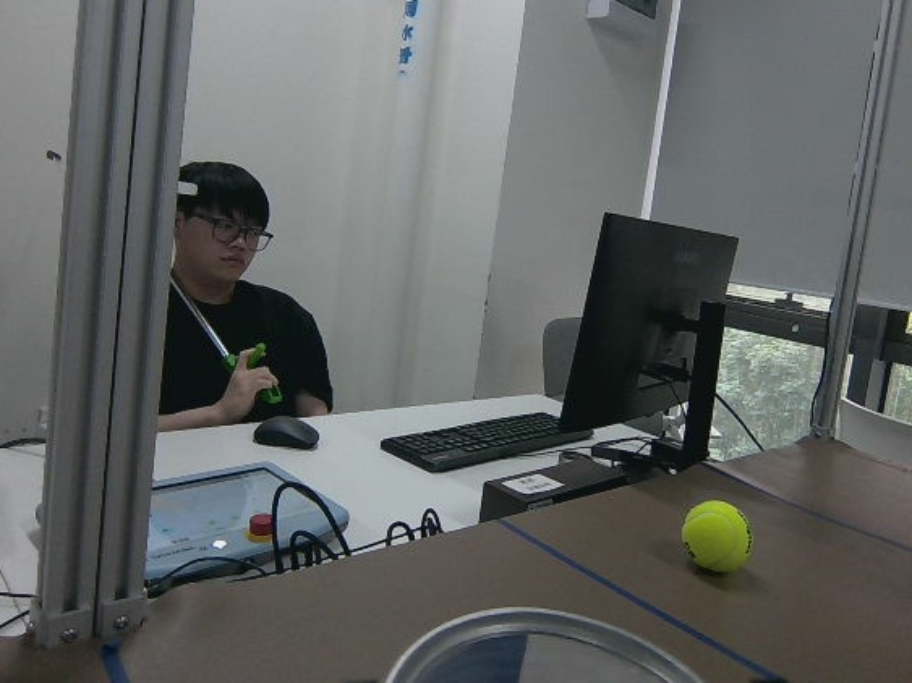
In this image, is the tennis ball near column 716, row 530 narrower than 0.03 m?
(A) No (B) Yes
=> A
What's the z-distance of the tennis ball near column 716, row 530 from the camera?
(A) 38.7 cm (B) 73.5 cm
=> B
